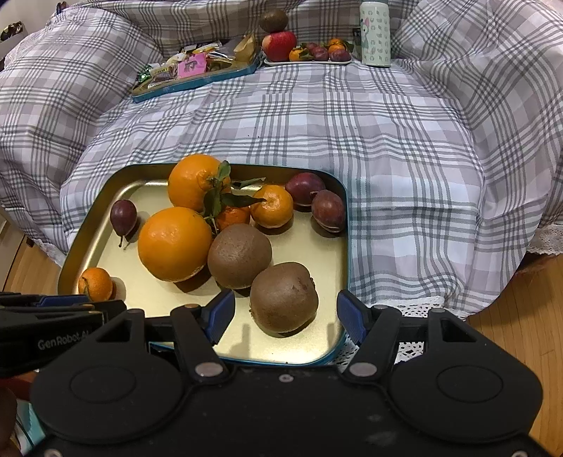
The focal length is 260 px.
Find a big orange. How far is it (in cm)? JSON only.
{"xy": [175, 238], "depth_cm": 20.8}
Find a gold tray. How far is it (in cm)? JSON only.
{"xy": [305, 243], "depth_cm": 26.7}
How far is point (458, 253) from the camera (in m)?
0.255
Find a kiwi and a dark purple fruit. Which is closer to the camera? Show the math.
Kiwi: pixel (284, 298), depth ≈ 19.0 cm
Dark purple fruit: pixel (305, 183), depth ≈ 27.4 cm
Depths: 19.0 < 27.4
Answer: kiwi
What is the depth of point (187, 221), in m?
0.219
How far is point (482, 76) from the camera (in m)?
0.233
